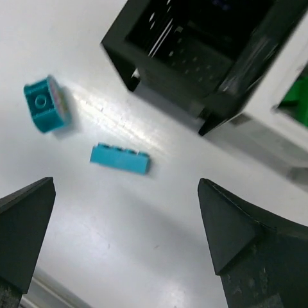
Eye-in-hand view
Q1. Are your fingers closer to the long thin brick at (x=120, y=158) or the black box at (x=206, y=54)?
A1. long thin brick

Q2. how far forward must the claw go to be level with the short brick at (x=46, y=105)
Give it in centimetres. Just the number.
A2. 14.2

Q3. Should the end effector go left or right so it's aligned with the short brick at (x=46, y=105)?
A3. left

